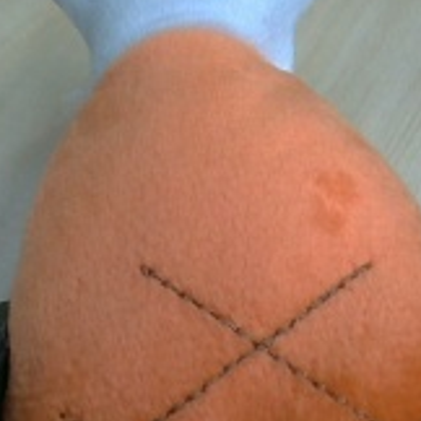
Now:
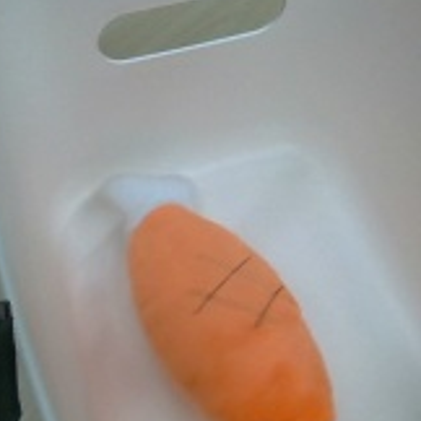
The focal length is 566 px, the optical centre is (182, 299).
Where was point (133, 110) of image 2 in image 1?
out of view
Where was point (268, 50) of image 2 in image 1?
out of view
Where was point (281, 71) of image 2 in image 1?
out of view
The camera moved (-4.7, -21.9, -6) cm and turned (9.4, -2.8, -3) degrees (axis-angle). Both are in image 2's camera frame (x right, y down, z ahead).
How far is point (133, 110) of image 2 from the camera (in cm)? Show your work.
In image 1: out of view, so can't triangulate
Estimated depth: about 26.7 cm
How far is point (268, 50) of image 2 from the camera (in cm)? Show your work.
In image 1: out of view, so can't triangulate
Estimated depth: about 26.4 cm
